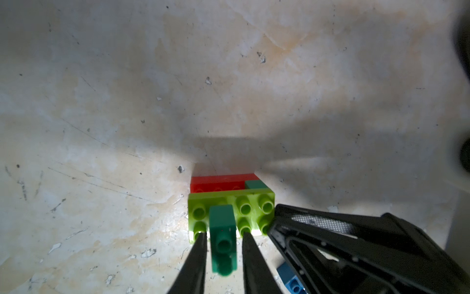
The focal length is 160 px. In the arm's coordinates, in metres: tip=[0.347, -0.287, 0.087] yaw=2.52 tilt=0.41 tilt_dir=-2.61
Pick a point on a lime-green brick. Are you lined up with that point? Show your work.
Lime-green brick: pixel (254, 206)
Spot straight below the gripper: (227, 240)
Offset right in the image: about 0.023 m
Offset up in the image: about 0.008 m
Image right, in the arm's axes = (cos(yaw), sin(yaw)) = (cos(2.52), sin(2.52)) = (-0.813, 0.582)
Image up, in the arm's axes = (-sin(yaw), cos(yaw)) = (-0.582, -0.813)
Move = offset right * image right + offset up * image up = 0.023 * (-0.813, 0.582) + 0.008 * (-0.582, -0.813) = (-0.023, 0.007) m
Target = tip + move = (0.347, -0.287) + (-0.023, 0.007) = (0.324, -0.280) m
Length of the move = sqrt((-0.023)^2 + 0.007^2) = 0.024 m
Lined up (within 0.02 m)? 0.024 >= 0.02, so no
